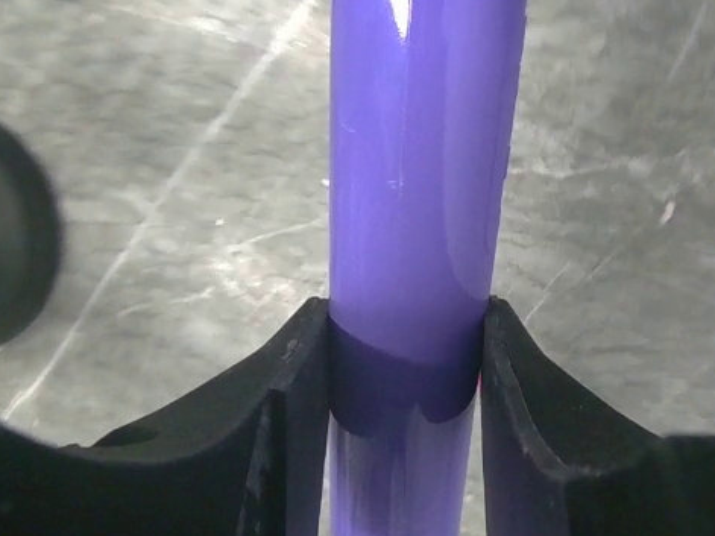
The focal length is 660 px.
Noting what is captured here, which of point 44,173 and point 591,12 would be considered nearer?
point 591,12

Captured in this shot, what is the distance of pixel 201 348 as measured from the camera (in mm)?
287

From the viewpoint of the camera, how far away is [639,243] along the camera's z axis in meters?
0.235

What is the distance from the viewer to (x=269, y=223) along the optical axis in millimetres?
269

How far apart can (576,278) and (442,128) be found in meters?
0.156

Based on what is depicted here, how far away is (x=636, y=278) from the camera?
238mm

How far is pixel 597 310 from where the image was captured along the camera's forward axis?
0.244 m

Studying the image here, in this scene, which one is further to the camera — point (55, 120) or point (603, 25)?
point (55, 120)

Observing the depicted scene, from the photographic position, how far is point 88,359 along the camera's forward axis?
0.986ft

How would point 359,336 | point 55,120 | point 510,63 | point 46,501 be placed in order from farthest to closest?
point 55,120 > point 359,336 > point 510,63 > point 46,501

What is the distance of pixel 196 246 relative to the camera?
0.279 meters

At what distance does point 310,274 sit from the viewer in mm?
269

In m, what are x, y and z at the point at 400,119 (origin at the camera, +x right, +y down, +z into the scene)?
(0.007, -0.024, 0.107)

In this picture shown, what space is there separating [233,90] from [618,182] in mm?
153

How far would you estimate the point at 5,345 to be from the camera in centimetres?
31.0

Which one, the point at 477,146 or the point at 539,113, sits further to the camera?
the point at 539,113

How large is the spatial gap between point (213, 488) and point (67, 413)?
272mm

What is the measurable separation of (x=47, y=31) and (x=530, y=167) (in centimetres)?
20.3

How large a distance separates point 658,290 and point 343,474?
0.494 ft

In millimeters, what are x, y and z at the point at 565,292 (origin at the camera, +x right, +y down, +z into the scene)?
(80, 9, 245)

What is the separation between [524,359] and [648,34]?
6.84 inches

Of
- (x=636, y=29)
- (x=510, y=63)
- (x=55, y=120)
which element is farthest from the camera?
(x=55, y=120)

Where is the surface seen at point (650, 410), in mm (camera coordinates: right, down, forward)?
(113, 55, 246)
